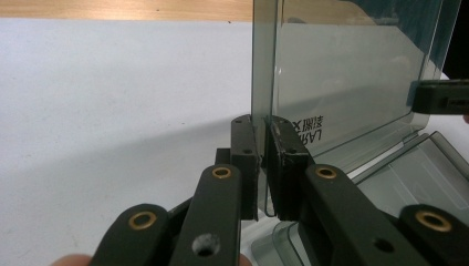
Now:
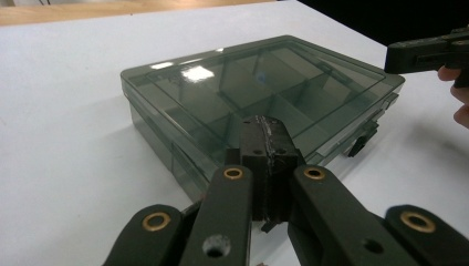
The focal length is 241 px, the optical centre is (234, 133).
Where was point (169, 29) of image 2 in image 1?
hidden
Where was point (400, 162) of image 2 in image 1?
out of view
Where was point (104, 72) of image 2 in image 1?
[202, 133]
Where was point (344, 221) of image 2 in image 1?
on the gripper
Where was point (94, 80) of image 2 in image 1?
[191, 148]
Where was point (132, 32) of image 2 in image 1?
[230, 56]
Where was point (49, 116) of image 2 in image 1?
hidden
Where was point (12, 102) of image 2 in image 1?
[83, 188]
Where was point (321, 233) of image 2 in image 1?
on the gripper
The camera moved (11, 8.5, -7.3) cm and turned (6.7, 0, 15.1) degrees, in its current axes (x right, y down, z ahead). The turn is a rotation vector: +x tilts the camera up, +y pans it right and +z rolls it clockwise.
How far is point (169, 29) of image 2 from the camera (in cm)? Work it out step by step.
Same point in image 1: hidden, so can't triangulate
Depth by eye ≈ 32.8 cm
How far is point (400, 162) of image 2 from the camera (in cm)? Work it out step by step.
Same point in image 1: out of view, so can't triangulate
Depth by eye ≈ 23.9 cm
